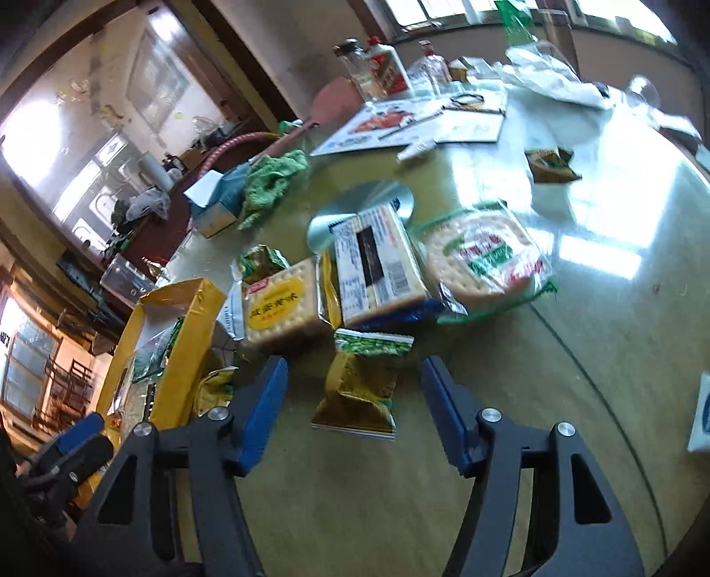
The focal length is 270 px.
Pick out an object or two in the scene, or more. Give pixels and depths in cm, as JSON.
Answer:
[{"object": "long pack", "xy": [376, 261], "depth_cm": 18.8}, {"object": "gold-and-green packet", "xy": [359, 391], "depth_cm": 13.5}, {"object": "square cracker pack", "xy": [283, 306], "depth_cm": 20.7}, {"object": "round cracker pack", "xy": [483, 252], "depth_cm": 15.7}]

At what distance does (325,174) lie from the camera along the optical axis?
37.3 centimetres

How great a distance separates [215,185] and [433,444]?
1.628ft

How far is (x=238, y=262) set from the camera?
0.254 meters

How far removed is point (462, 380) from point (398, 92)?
692mm

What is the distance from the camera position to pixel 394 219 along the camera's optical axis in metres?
0.207

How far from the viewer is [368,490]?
146mm

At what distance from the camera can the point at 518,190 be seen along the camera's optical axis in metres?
0.202

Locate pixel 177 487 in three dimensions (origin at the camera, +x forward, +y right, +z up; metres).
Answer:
(0.195, -0.192, -0.214)

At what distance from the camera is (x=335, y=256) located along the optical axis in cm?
21.8

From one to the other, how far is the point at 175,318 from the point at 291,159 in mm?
303

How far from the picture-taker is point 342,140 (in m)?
0.426

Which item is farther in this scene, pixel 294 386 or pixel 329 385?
pixel 294 386

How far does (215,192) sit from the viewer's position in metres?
0.409

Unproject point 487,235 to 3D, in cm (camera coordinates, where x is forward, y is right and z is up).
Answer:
(16.3, 8.9, 3.8)

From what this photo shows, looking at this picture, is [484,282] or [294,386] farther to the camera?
[294,386]

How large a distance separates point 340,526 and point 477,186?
0.304 metres

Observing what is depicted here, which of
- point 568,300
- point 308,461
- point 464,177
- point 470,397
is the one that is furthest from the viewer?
point 464,177
